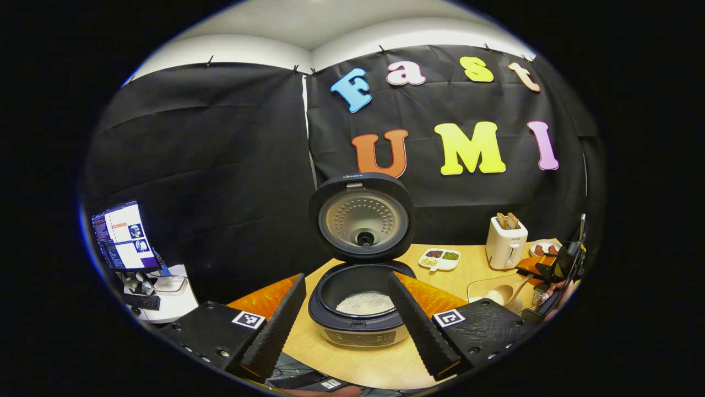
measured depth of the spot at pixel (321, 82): 0.98 meters
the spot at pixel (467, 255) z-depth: 0.54 meters
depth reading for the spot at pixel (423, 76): 0.66 meters
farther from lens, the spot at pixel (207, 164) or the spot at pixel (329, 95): The spot at pixel (329, 95)
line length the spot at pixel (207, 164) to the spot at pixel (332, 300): 0.83 meters
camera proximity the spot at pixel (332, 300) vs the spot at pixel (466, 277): The spot at pixel (332, 300)
